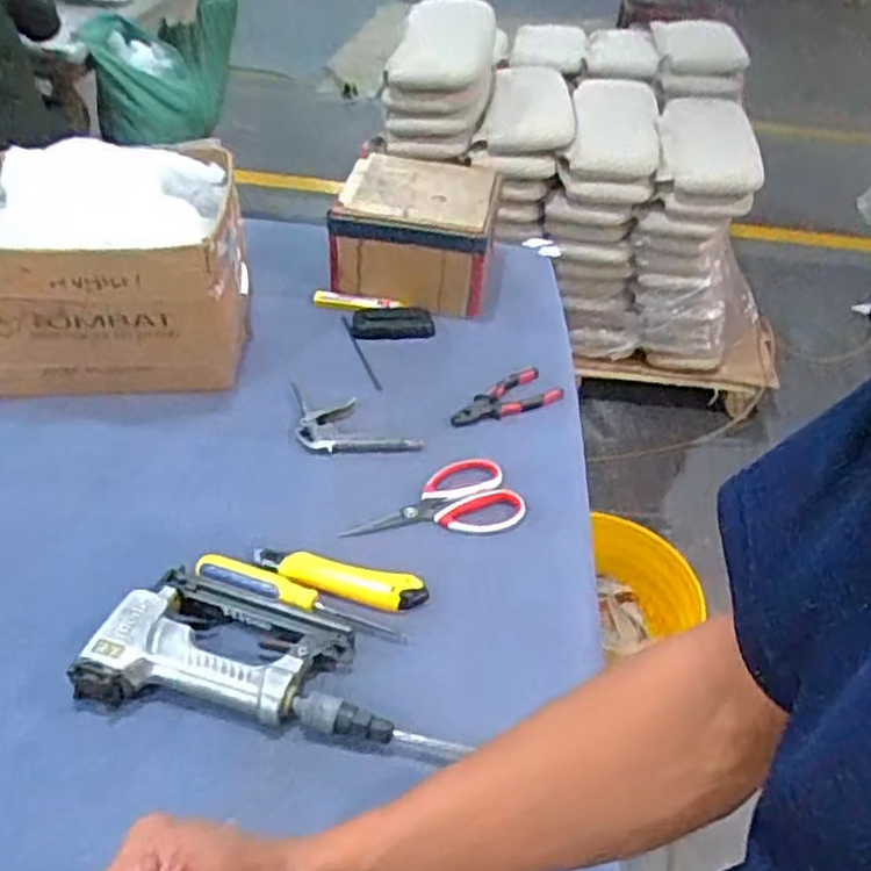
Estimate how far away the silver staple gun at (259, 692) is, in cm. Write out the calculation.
Edges: (68, 678), (392, 724)
Physical size across the line of sight: about 27.4 cm
Size in the image = sqrt((392 - 68)^2 + (724 - 678)^2) = 327 px
Focal length: about 810 px
Depth = focal length * physical size / size in the image = 810 * 27.4 / 327 = 67.9 cm
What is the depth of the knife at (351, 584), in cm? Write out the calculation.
Edges: (253, 557), (429, 595)
Physical size across the line of sight: about 16.7 cm
Size in the image = sqrt((429 - 253)^2 + (595 - 557)^2) = 180 px
Depth = focal length * physical size / size in the image = 810 * 16.7 / 180 = 75.2 cm
